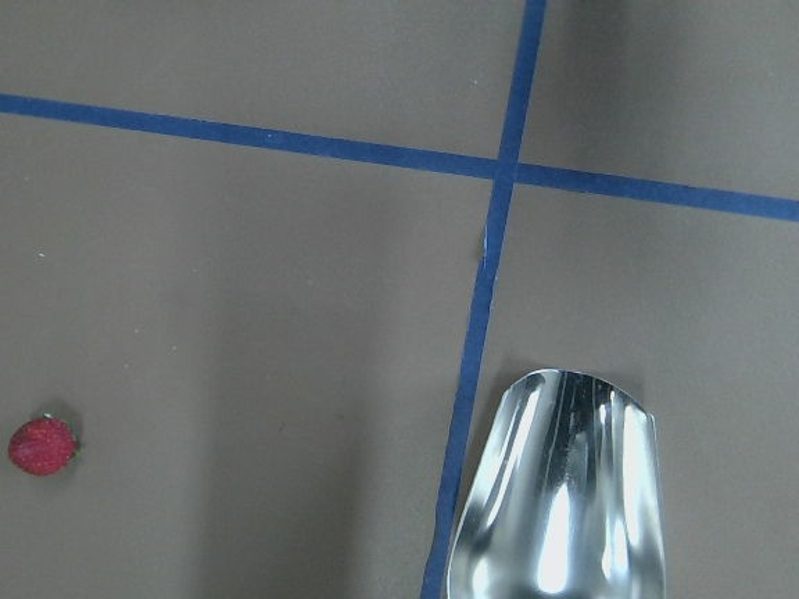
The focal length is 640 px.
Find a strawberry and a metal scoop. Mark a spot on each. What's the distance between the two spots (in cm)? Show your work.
Strawberry: pixel (42, 449), depth ≈ 33.1 cm
Metal scoop: pixel (556, 562), depth ≈ 30.3 cm
Offset in the image plane ≈ 26.1 cm
Depth offset = 33.1 − 30.3 = 2.8 cm
Total distance = √(offset in the image plane² + depth offset²) = √(26.1² + 2.8²) = 26.2 cm
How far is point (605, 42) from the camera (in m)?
0.309
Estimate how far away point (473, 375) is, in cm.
32.6
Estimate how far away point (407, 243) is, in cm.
32.6
